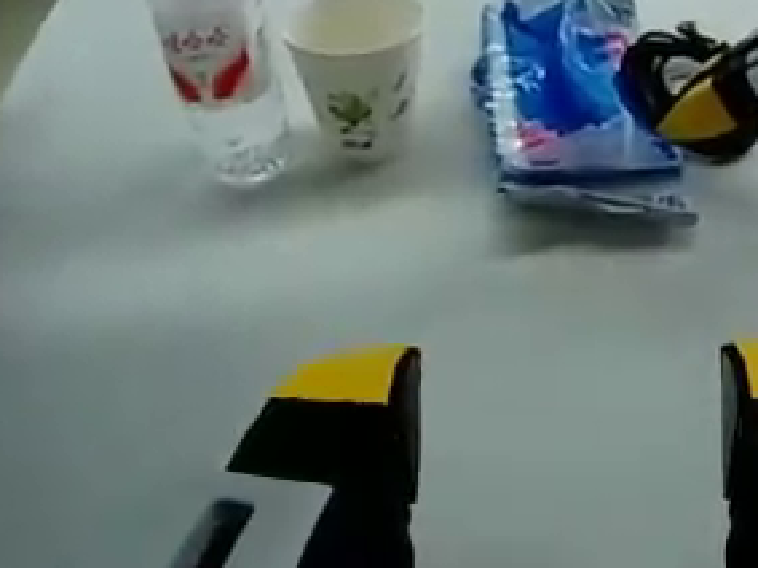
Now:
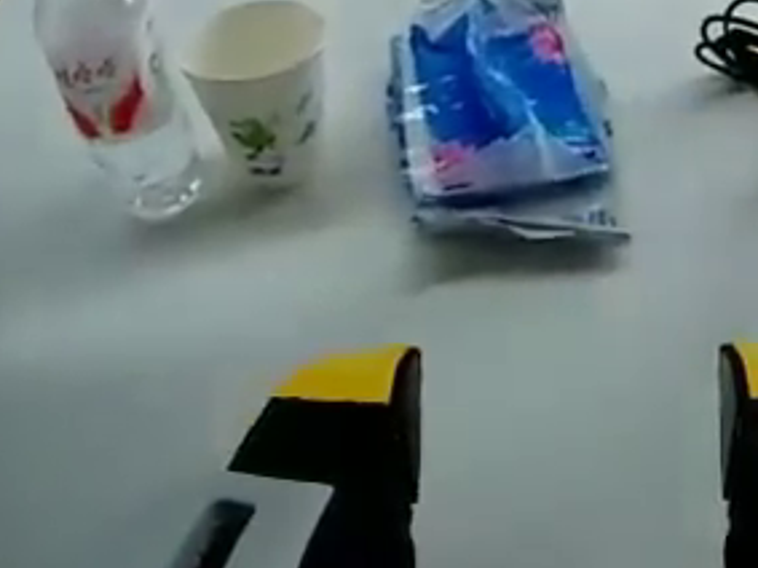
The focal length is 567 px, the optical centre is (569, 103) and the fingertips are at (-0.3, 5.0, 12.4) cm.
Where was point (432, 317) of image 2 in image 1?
[511, 285]
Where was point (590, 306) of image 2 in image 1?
[657, 281]
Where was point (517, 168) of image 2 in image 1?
[602, 153]
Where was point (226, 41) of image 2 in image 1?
[329, 19]
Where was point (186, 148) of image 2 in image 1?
[277, 120]
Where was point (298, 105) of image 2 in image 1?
[395, 83]
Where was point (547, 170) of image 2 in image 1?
[627, 158]
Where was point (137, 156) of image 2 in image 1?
[234, 123]
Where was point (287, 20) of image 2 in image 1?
[388, 3]
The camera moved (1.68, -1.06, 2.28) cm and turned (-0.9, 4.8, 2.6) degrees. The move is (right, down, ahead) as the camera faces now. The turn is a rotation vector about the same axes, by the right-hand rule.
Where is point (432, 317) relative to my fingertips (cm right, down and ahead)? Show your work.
Same point in image 1: (511, 285)
Lens distortion: too large to triangulate
Depth ≈ 22.8 cm
Right of the camera ≈ -6.0 cm
Down from the camera ≈ 9.2 cm
Offset = (right, down, depth) - fingertips = (-6.0, 9.2, 22.8) - (-0.3, 5.0, 12.4) = (-5.7, 4.2, 10.4) cm
Between the fingers? no
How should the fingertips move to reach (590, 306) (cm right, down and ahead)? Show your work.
Same point in image 1: (657, 281)
Lens distortion: small
Corrected for the turn = (657, 281) rotated by (0.9, -4.8, -2.6) degrees = (616, 267)
Shift in y = 267 - 306 = -39 px
Pixels from centre = 267 - 103 = 164 px
Depth = (focal length × move down - pixels from centre × move ahead) / shift = (567 × (-1.06) - 164 × 2.28) / (-39) = (-601.02 - 373.92) / (-39) = -974.94 / (-39) = 25.0 cm
Right of the camera ≈ 1.0 cm
Down from the camera ≈ 9.4 cm
Offset = (right, down, depth) - fingertips = (1.0, 9.4, 25.0) - (-0.3, 5.0, 12.4) = (1.3, 4.4, 12.6) cm
Between the fingers? no
